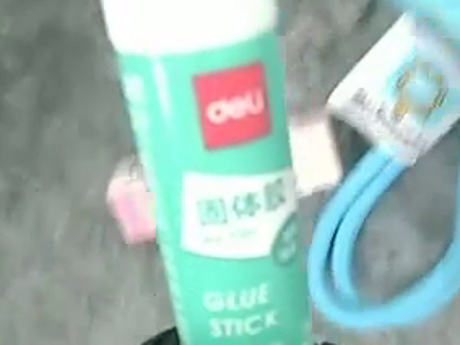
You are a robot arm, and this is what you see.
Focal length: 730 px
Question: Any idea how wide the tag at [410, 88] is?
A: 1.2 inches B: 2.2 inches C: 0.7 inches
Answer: A

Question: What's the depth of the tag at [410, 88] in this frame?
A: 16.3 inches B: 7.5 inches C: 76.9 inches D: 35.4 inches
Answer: B

